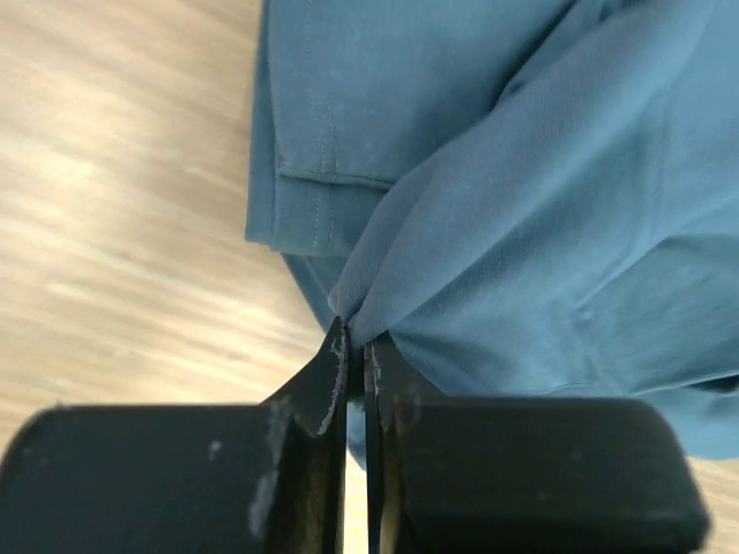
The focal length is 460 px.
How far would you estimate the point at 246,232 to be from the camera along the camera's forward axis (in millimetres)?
185

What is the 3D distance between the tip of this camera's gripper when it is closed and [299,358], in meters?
0.077

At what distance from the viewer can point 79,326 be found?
191 millimetres

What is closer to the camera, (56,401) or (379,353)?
(379,353)

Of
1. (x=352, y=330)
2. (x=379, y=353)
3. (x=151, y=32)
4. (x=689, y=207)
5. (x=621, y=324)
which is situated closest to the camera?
(x=379, y=353)

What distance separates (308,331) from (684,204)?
0.185m

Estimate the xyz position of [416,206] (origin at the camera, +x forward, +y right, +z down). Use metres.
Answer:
(0.161, 0.016, -0.026)

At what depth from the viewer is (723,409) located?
0.841ft

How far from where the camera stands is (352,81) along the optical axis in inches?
7.15

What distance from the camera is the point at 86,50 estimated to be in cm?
16.3

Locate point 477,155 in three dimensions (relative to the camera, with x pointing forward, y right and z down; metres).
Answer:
(0.163, 0.038, -0.045)

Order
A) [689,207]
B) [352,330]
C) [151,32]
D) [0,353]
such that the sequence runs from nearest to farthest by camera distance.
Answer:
[352,330], [151,32], [0,353], [689,207]

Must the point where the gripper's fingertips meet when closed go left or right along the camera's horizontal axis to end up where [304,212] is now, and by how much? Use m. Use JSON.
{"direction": "left", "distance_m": 0.023}

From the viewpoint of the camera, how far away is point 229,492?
30mm

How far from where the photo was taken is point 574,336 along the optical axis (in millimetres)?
227

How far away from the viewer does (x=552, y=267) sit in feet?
0.635

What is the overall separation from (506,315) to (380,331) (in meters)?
0.080

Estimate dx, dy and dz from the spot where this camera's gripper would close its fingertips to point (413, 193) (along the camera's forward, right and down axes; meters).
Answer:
(0.017, 0.019, -0.050)

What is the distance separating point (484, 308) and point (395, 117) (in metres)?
0.087

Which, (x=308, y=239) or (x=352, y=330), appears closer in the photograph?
(x=352, y=330)

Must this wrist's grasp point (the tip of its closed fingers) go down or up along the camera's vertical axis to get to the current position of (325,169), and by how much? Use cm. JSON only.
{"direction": "up", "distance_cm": 6.3}

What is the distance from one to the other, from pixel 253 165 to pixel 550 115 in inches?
4.51

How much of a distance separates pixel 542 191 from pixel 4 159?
202 millimetres

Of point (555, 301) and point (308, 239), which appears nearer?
point (308, 239)

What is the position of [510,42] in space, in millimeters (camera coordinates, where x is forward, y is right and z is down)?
(184, 57, -97)

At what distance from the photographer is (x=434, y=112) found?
0.190m

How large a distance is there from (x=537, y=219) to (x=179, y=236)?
0.148 meters
